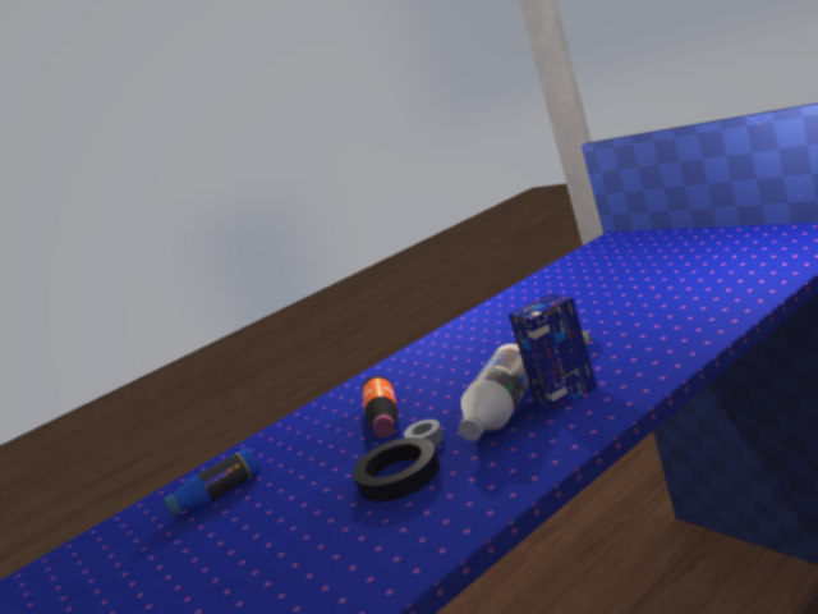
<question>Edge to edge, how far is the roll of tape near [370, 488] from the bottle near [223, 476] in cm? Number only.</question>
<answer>18</answer>
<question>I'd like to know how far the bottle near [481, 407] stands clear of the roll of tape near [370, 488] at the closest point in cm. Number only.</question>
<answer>4</answer>
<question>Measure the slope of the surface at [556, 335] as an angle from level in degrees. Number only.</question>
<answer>90</answer>
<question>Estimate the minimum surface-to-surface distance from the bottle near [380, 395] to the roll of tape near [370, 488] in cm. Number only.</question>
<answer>5</answer>
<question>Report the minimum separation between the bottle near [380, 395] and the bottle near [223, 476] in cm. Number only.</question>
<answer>17</answer>
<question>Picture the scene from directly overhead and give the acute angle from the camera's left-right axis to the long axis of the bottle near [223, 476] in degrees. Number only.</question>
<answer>34</answer>
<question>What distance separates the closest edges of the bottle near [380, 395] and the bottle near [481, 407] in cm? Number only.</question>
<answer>11</answer>
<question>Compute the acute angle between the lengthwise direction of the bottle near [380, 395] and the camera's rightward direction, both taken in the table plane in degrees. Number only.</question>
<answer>84</answer>
